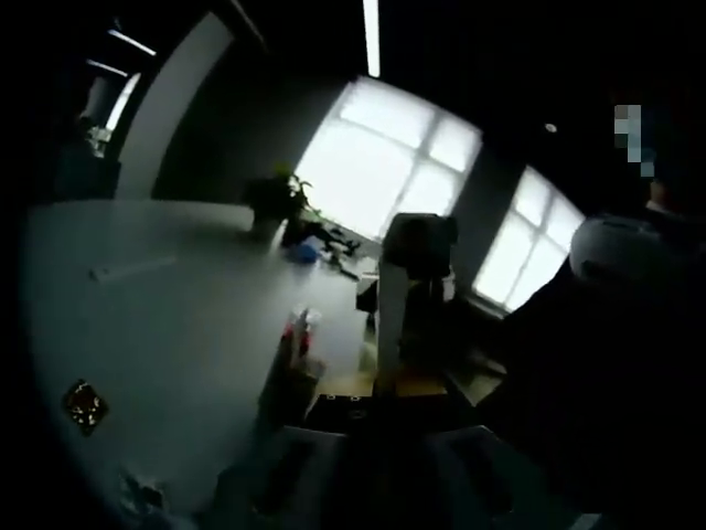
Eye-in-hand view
What's the z-distance of the surface at (514, 290) from the camera?
258cm.
Give me the depth of the surface at (300, 96).
199cm.
What's the depth to the surface at (418, 140)?
221cm.
Is the surface at (264, 166) or is the surface at (248, 222) the farther one from the camera?
The surface at (264, 166).
How much is the distance from the surface at (300, 96) to the surface at (514, 290)?
345cm.
the surface at (430, 108) further than 93cm from cam
Answer yes or no.
Yes.
